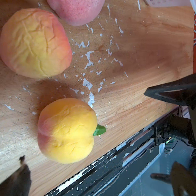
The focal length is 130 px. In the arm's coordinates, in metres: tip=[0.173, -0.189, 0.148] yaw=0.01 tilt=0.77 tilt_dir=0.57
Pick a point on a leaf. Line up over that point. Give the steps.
Leaf: at (99, 130)
Where the gripper would land: (57, 140)
Offset right in the image ≈ 0.070 m
Offset up in the image ≈ -0.007 m (as if seen from straight overhead; perspective puts the point's pixel above the landing spot)
Image right, in the arm's axes = (cos(yaw), sin(yaw)) = (cos(0.01), sin(0.01)) = (1.000, 0.010)
Image up, in the arm's axes = (-sin(yaw), cos(yaw)) = (-0.010, 1.000)
Move = offset right * image right + offset up * image up = 0.070 * (1.000, 0.010) + (-0.007) * (-0.010, 1.000) = (0.070, -0.006) m
Goal = tip + move = (0.173, -0.189) + (0.070, -0.006) = (0.243, -0.195) m
Distance to move = sqrt(0.070^2 + (-0.006)^2) = 0.070 m
Lined up before moving (within 0.02 m)? 0.070 >= 0.02, so no
